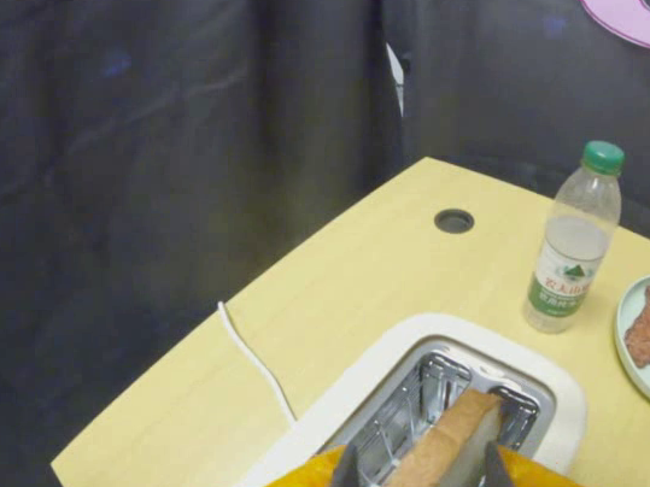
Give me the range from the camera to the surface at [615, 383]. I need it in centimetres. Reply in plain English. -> The camera sees the surface at [615, 383] at a depth of 27.6 cm.
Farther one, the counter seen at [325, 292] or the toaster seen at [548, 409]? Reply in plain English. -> Out of the counter seen at [325, 292] and the toaster seen at [548, 409], the one further from the camera is the counter.
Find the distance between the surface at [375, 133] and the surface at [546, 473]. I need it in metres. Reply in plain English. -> The vector from the surface at [375, 133] to the surface at [546, 473] has a length of 0.662 m.
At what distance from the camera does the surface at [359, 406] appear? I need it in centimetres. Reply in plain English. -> The distance from the camera to the surface at [359, 406] is 16.9 cm.
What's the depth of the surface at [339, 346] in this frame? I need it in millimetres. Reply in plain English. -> The range from the camera to the surface at [339, 346] is 380 mm.
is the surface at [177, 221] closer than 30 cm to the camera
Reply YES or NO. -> NO.
